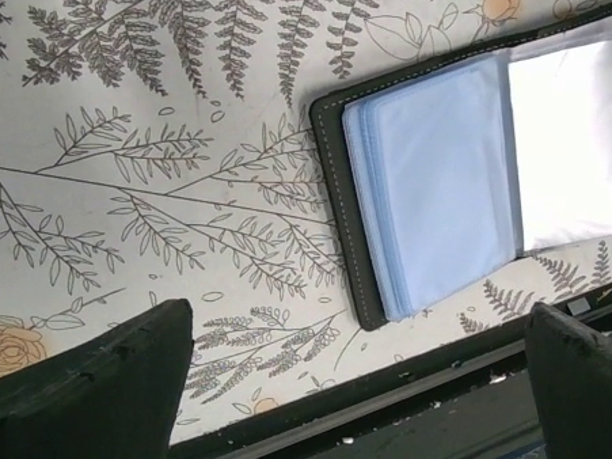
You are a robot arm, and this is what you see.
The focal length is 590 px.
- Judging by the camera image, is 'the gripper is not to the right of the wallet' true or false?
- true
- If horizontal pixel positions are counted from the image's left edge, is the wallet's value larger or smaller than the gripper's?
- larger
